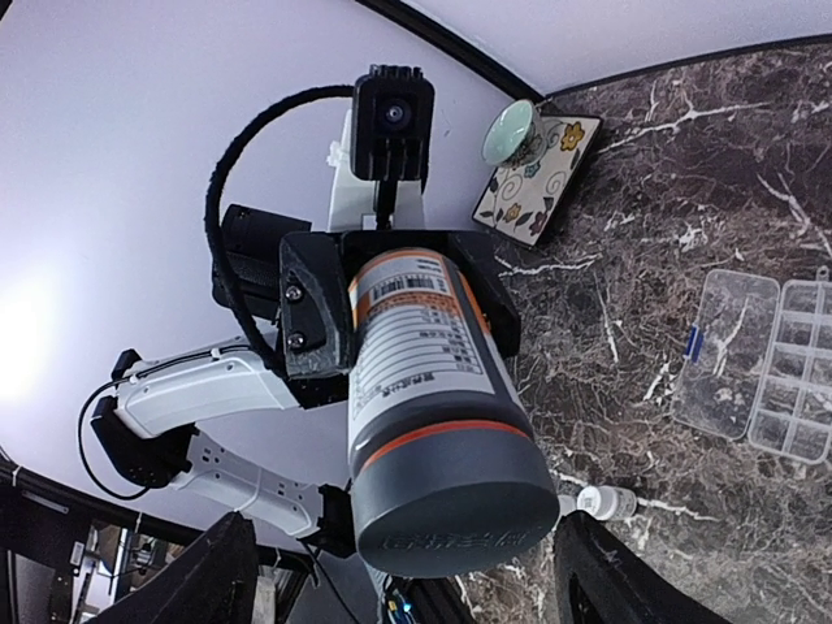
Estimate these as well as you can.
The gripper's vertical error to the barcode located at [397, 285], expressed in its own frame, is 0.03 m up.
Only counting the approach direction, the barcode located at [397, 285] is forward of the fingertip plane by 0.08 m.
